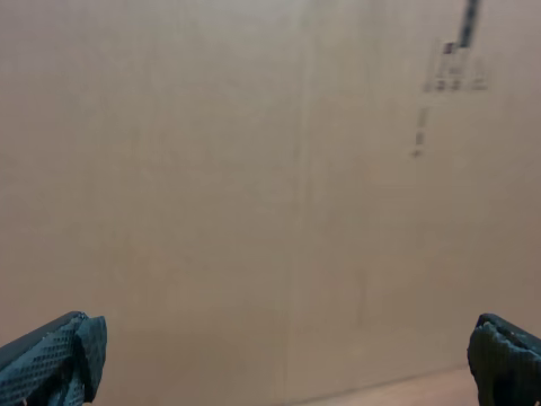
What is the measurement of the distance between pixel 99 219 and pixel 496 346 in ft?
1.666

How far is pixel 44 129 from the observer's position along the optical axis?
0.441 m

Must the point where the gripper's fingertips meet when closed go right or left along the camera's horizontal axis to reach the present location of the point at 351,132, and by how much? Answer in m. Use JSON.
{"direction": "right", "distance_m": 0.118}

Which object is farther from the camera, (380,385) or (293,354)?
(380,385)

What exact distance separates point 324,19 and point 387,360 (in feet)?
2.170

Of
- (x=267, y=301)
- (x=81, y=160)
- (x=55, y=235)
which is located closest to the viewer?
(x=81, y=160)

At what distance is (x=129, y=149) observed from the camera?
47.2cm

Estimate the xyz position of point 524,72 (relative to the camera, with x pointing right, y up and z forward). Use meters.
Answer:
(0.389, 0.199, 0.552)

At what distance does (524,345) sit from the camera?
74 mm

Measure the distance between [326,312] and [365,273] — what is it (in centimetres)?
10.3

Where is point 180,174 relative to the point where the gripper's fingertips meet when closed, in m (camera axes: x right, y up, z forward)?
(-0.122, 0.073, 0.406)

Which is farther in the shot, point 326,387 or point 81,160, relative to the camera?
point 326,387

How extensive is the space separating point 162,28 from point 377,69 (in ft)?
0.929

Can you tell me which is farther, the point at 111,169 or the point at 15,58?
the point at 111,169

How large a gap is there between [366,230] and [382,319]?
0.213 meters

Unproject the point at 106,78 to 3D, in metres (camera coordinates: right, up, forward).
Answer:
(-0.194, 0.147, 0.433)

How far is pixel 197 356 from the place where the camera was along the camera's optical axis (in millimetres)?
646

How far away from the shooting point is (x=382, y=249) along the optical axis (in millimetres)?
633

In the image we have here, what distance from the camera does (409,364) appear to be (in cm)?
78.5

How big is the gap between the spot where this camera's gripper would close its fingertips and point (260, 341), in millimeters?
605

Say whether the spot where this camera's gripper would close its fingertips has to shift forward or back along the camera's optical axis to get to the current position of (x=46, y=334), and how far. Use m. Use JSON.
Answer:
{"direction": "back", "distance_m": 0.019}

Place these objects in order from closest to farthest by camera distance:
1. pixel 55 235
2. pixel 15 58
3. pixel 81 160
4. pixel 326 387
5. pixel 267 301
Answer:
1. pixel 15 58
2. pixel 81 160
3. pixel 55 235
4. pixel 267 301
5. pixel 326 387

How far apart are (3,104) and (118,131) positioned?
126 mm

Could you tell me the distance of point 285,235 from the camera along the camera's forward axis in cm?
57.8

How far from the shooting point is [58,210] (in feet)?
1.588

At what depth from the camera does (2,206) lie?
46.7 cm

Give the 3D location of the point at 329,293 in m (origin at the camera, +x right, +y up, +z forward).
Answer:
(0.105, -0.161, 0.649)
